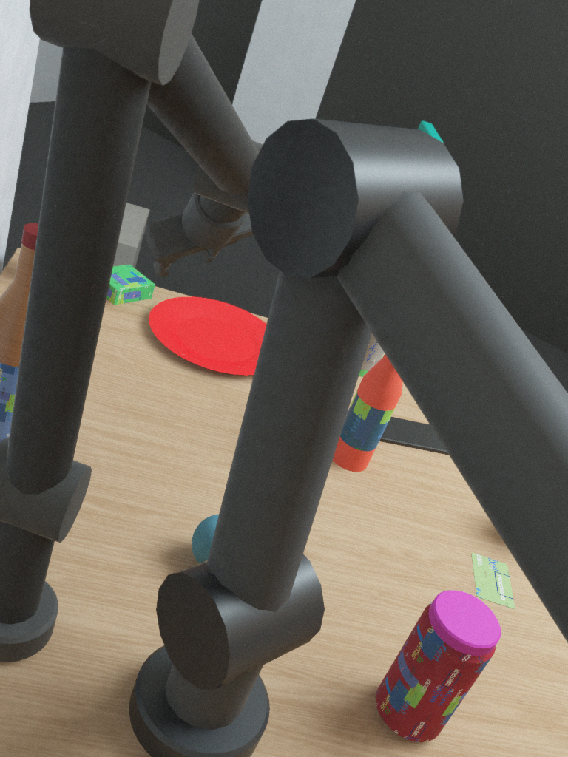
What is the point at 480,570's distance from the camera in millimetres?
1122

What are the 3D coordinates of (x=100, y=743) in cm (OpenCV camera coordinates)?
(-16.5, 32.9, 74.5)

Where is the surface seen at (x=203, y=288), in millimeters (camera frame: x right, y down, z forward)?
(-354, -392, 3608)

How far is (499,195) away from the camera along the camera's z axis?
4.248 metres

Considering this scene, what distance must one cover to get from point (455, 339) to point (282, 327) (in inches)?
5.77

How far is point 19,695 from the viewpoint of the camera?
2.487ft

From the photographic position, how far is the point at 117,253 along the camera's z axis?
298.1 cm

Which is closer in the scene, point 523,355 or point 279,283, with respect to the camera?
point 523,355

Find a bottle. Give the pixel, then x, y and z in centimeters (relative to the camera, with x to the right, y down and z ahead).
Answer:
[368,416], at (12.0, 5.4, 117.0)

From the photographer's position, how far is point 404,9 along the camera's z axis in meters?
4.193

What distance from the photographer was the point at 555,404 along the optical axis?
0.452 metres

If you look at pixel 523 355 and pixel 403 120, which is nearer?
pixel 523 355

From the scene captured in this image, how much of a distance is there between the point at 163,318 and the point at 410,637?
0.743 metres

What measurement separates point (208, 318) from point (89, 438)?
431mm

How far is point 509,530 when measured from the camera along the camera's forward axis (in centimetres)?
44.9

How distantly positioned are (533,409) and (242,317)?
1.067 m

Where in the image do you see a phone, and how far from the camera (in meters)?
(412,435), 1.342 meters

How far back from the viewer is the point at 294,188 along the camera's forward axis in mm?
528
